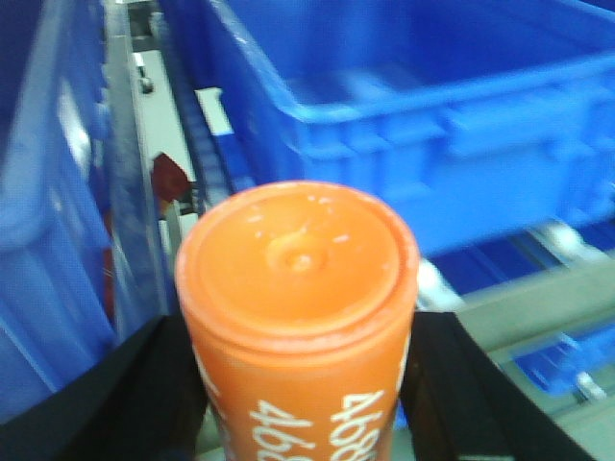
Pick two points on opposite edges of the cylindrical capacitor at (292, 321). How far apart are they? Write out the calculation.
Physical size ≈ 4.1 cm
Edges: (185, 321), (412, 321)
Apparent size = 412 - 185 = 227 px
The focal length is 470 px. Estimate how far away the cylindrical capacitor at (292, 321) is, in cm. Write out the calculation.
Distance = focal length · physical size / apparent size = 470 · 4.1 / 227 = 8.5 cm
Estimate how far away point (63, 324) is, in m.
0.263
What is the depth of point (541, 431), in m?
0.072
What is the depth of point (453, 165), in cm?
37.1
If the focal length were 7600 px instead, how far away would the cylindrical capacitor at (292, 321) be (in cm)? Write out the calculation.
Distance = focal length · physical size / apparent size = 7600 · 4.1 / 227 = 137.3 cm
